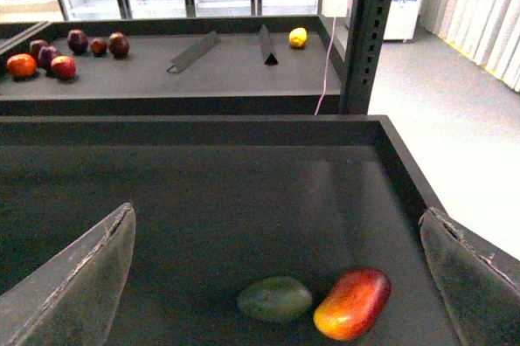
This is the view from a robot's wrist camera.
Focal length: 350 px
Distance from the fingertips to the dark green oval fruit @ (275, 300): forty centimetres.
